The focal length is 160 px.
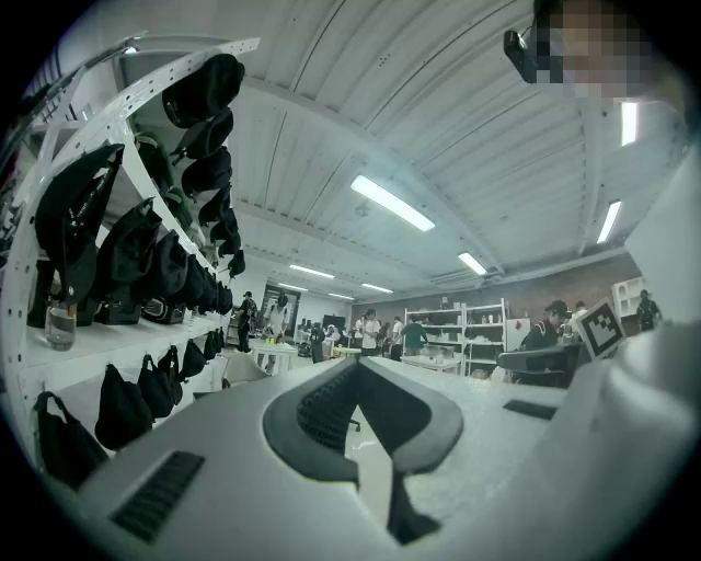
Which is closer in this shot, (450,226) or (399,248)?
(450,226)

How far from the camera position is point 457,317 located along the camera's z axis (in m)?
3.776

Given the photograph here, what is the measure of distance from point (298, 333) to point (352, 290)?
85.36 inches

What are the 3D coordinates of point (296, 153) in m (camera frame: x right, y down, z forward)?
(-0.614, -1.337, 1.508)

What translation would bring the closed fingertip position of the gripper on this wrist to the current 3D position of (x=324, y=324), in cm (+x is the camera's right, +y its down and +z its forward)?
(-87.9, 149.9, 492.0)

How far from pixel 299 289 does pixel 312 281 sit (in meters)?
0.493

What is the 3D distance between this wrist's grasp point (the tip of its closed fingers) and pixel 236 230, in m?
1.160

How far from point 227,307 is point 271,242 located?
2.610m

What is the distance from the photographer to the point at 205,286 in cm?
58.5

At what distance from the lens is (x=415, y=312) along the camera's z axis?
4660mm

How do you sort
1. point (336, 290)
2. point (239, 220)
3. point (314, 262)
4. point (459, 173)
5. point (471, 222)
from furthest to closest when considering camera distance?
point (336, 290) → point (314, 262) → point (239, 220) → point (471, 222) → point (459, 173)

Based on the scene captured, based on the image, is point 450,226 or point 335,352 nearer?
point 450,226

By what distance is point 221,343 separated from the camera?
1.324 meters

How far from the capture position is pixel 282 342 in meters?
2.485

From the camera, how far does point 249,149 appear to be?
1406 mm

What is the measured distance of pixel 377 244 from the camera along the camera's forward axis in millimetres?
3273

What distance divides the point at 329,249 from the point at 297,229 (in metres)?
1.049

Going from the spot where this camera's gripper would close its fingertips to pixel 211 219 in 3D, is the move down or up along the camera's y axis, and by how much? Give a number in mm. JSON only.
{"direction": "up", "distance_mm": 316}

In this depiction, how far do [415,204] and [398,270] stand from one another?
203.0cm

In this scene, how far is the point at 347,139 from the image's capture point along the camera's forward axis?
45.80 inches

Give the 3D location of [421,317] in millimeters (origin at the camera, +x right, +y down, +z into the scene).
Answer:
(2039, 1230, 4591)

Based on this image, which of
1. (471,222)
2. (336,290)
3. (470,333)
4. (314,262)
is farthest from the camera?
(336,290)

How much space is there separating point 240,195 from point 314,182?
1309mm

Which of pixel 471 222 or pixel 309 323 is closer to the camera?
pixel 471 222

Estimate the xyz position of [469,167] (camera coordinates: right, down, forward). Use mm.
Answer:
(1239, -1155, 1336)

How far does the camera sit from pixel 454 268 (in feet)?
12.735

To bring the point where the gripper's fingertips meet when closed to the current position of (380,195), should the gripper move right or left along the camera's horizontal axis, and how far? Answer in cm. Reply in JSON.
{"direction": "right", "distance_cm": 28.0}
